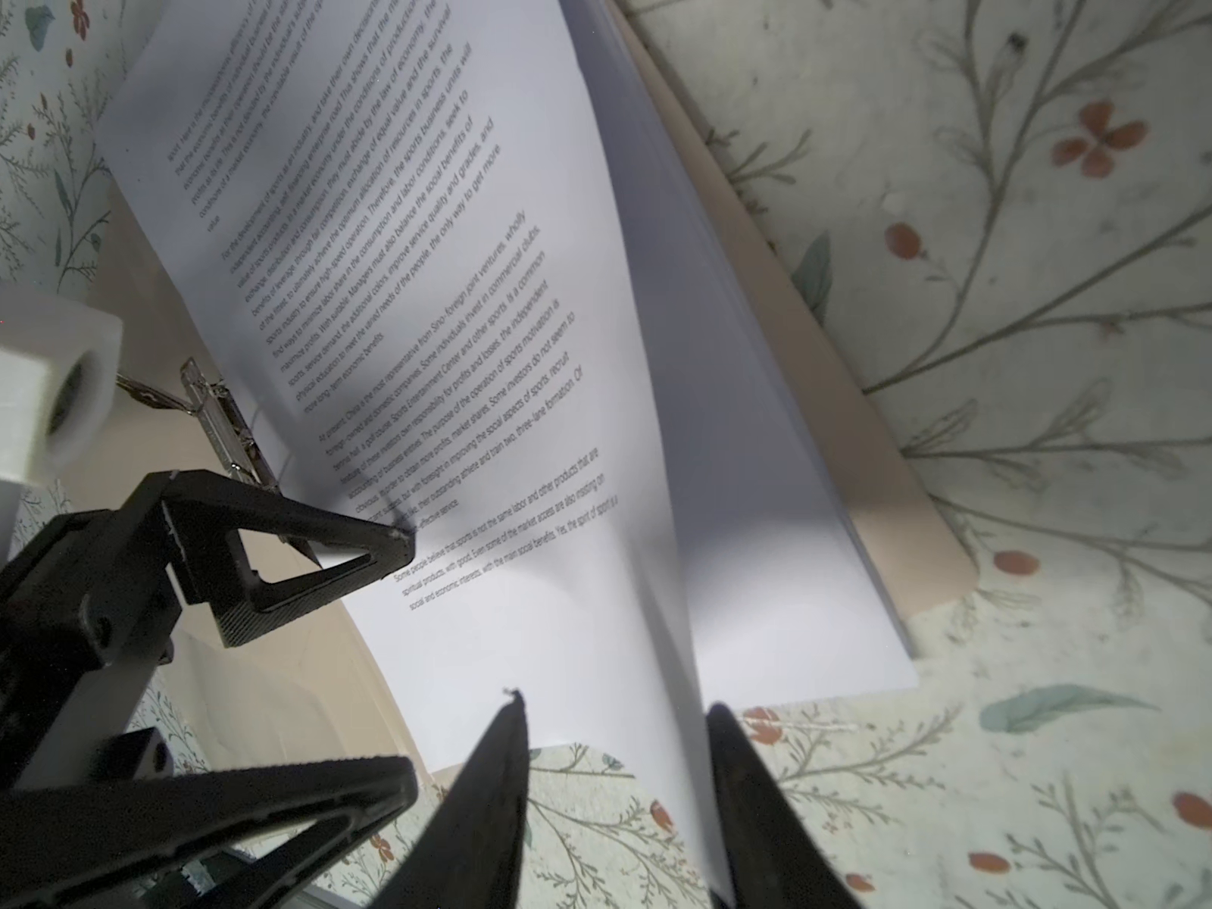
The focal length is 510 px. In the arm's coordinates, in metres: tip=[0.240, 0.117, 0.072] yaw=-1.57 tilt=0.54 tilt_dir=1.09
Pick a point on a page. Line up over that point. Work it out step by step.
Page: pixel (795, 635)
Spot straight below the gripper: (711, 585)
Error right in the picture ~ 0.024 m
Error up in the picture ~ -0.009 m
Picture right, in the arm's axes = (cos(yaw), sin(yaw)) = (cos(-1.57), sin(-1.57)) = (0.001, -1.000)
Picture up, in the arm's axes = (-sin(yaw), cos(yaw)) = (1.000, 0.001)
Move = error right * picture right + error up * picture up = 0.024 * (0.001, -1.000) + (-0.009) * (1.000, 0.001) = (-0.009, -0.024) m
Target = tip + move = (0.240, 0.117) + (-0.009, -0.024) = (0.231, 0.093) m
Length of the move = sqrt((-0.009)**2 + (-0.024)**2) = 0.026 m
Lined up before the move (within 0.02 m)? 0.026 >= 0.02, so no
